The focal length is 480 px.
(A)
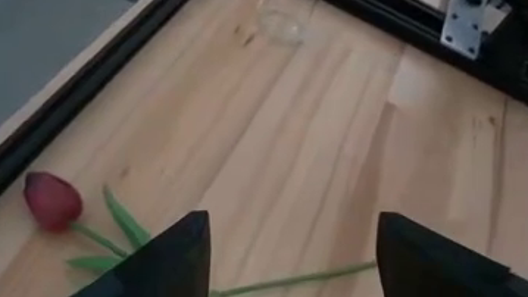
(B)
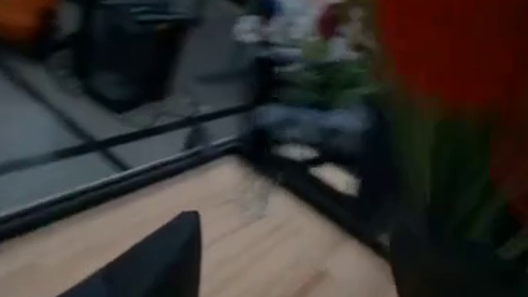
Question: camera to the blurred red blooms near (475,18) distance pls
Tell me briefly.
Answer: I'd estimate 2.8 inches.

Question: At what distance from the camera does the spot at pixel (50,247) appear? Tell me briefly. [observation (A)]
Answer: Estimated at 13.4 inches.

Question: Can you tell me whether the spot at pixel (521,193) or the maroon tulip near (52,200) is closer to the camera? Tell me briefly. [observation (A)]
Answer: That would be the maroon tulip near (52,200).

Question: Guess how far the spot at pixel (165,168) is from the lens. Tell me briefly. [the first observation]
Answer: About 15.9 inches from the camera.

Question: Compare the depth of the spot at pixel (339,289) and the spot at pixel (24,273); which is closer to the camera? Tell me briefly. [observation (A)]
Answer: The spot at pixel (24,273) is nearer.

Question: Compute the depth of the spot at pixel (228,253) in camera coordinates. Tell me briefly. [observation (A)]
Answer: About 14.8 inches from the camera.

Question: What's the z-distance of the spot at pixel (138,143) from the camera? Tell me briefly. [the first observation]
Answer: 16.2 inches.

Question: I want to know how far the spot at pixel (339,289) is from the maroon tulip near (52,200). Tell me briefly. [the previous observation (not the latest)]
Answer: About 9.0 inches, straight-line.

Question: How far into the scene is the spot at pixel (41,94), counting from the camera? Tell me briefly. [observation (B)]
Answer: Estimated at 96.6 inches.

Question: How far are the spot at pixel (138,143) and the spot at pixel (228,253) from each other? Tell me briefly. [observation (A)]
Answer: Somewhere around 4.9 inches.

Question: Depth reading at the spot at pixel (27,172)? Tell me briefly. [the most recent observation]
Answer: It's roughly 75.0 inches from the lens.

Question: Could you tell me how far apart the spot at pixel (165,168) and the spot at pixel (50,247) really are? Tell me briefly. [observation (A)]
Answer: approx 4.3 inches

